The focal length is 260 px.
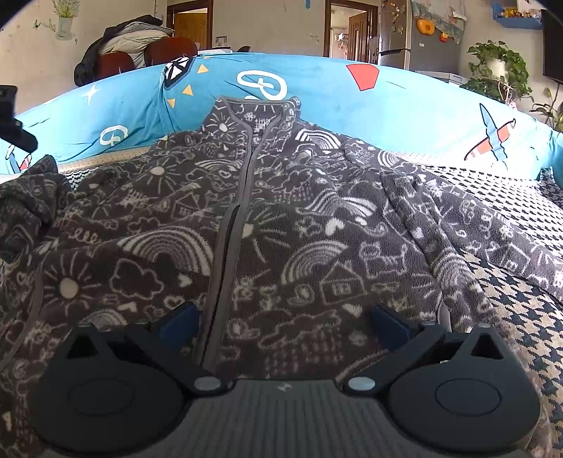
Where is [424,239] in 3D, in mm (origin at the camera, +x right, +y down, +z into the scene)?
(112, -4, 188)

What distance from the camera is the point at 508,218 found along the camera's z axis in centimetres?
25.1

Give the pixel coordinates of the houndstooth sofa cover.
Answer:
(510, 299)

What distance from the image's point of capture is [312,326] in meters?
0.135

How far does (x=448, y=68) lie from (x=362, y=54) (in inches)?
90.02

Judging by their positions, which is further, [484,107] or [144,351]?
[484,107]

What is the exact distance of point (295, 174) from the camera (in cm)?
26.4

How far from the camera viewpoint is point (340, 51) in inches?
140.94

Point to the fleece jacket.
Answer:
[281, 218]

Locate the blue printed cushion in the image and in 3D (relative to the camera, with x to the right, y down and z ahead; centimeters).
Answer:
[404,102], at (21.2, -24.8, 37.5)

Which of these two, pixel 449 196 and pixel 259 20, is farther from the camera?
pixel 259 20

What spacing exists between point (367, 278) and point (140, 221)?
7.52 inches

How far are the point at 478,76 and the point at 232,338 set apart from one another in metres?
2.022

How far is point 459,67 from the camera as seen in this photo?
151.8 centimetres

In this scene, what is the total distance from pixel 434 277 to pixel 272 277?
0.114 m

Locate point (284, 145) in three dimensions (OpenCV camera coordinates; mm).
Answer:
(1, -136, 342)

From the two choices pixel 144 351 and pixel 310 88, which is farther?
pixel 310 88

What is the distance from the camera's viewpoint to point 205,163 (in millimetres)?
302

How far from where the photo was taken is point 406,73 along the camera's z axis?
36.5 centimetres

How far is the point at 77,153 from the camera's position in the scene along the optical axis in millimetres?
392
